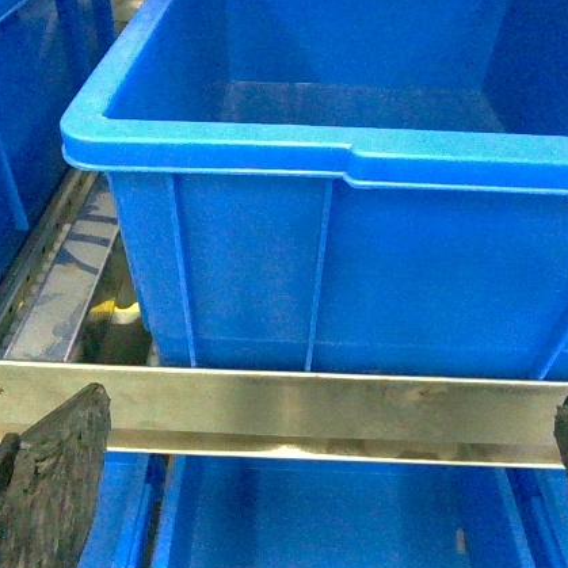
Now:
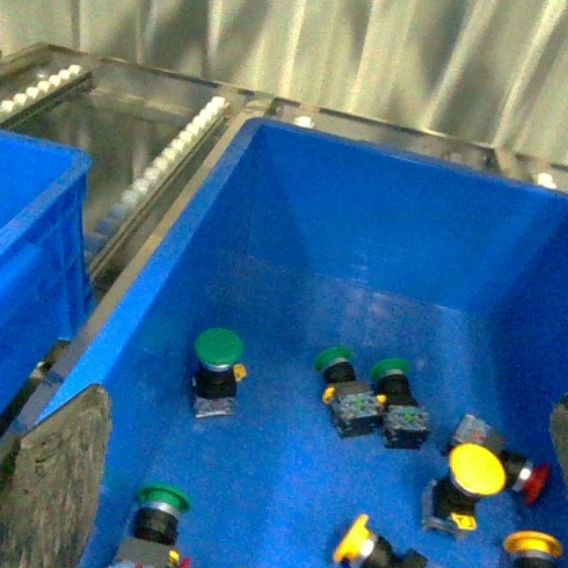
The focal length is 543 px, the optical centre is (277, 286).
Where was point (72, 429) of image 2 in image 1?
on the gripper
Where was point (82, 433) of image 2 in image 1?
on the gripper
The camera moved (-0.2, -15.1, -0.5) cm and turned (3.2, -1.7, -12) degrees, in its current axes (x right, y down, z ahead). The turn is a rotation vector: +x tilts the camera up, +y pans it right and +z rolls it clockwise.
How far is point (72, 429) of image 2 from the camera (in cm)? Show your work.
Same point in image 1: it moves with the camera, so can't triangulate
Depth ≈ 8.7 cm
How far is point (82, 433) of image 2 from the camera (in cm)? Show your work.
Same point in image 1: it moves with the camera, so can't triangulate
Depth ≈ 9.1 cm
